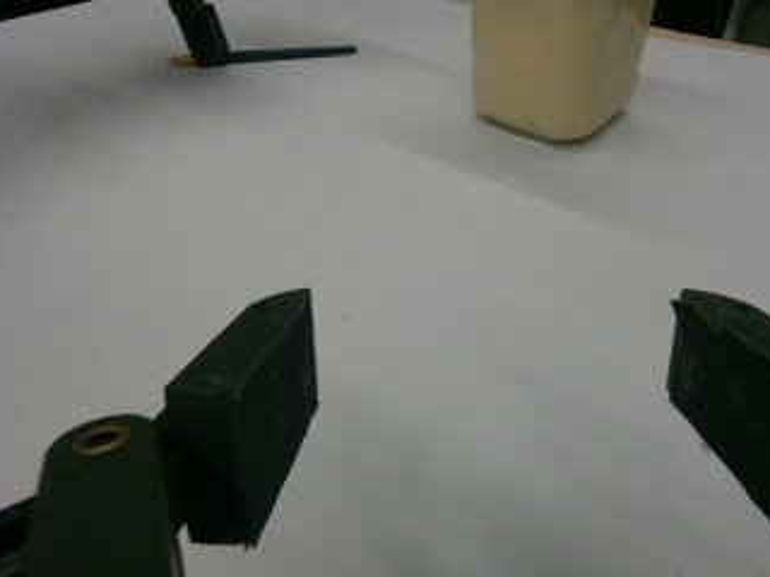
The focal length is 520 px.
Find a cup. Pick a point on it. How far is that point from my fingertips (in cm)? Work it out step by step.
Where the fingertips would meet: pixel (487, 327), depth ~ 11.2 cm
Cup: pixel (557, 61), depth ~ 27.0 cm
Forward = object depth - fingertip depth = 27.0 - 11.2 = 15.8 cm
Right of the fingertips ~ 4.9 cm
Down from the fingertips ~ -12.7 cm
Distance = sqrt(forward**2 + right**2 + down**2) = sqrt(15.8**2 + 4.9**2 + (-12.7)**2) = 20.9 cm
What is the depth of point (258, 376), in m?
0.07
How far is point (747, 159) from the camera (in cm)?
29.6
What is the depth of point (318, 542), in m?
0.15
